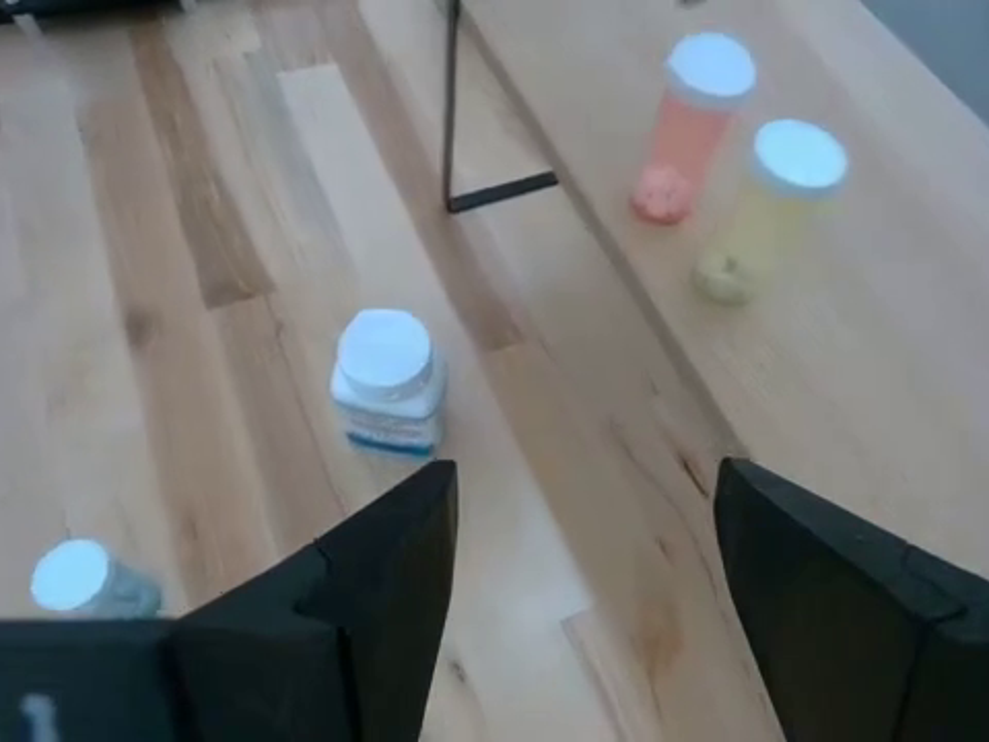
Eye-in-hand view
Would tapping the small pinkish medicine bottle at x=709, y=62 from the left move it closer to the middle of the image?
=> No.
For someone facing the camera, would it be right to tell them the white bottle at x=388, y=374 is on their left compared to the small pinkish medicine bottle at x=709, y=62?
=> No.
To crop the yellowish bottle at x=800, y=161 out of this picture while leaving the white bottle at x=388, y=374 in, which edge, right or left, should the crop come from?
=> Right.
